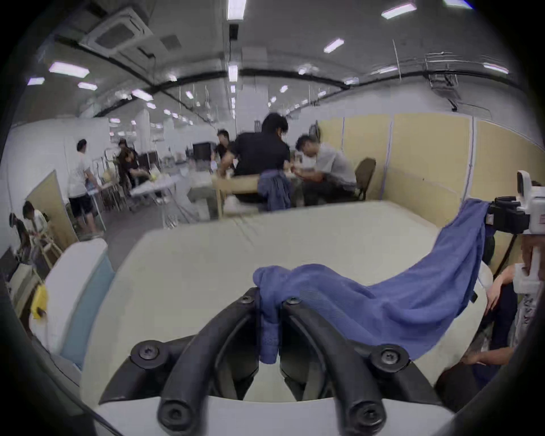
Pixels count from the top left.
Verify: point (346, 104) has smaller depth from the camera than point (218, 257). no
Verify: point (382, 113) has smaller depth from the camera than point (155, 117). yes
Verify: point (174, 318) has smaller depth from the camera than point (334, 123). yes
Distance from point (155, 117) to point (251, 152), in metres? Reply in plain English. The distance is about 7.28m.
